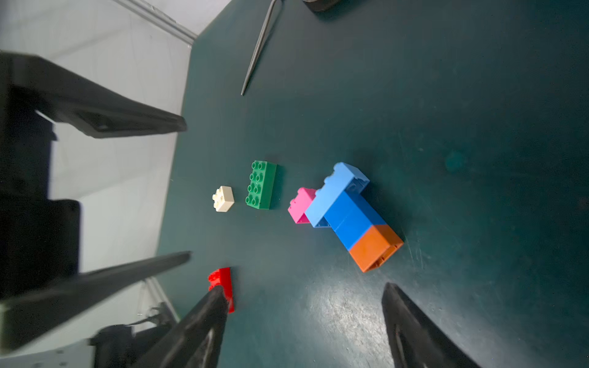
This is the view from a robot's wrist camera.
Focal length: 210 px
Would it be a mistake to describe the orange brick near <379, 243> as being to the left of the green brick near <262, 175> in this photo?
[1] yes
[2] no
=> 1
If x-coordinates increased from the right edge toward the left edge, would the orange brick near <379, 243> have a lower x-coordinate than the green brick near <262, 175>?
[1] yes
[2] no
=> 1
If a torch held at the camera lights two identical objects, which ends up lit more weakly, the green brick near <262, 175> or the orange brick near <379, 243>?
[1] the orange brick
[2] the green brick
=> 2
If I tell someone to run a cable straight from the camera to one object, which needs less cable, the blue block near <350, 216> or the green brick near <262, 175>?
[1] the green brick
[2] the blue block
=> 2
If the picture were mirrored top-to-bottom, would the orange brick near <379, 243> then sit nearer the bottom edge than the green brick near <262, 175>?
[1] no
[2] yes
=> 1
